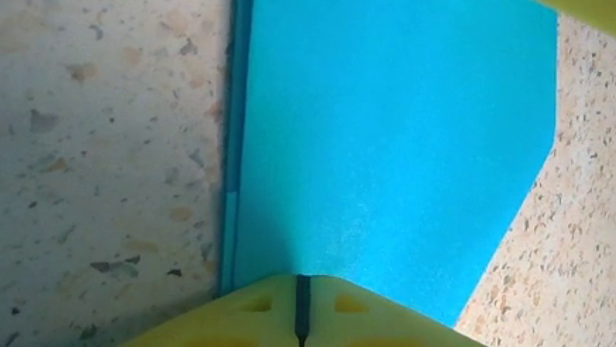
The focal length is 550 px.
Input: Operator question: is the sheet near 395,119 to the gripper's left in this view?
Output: No.
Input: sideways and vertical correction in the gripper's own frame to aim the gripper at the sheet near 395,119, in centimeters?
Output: Shift 1.6 cm right and 2.5 cm up.
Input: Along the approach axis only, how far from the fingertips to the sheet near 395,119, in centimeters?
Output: The sheet near 395,119 is 2.1 cm ahead.
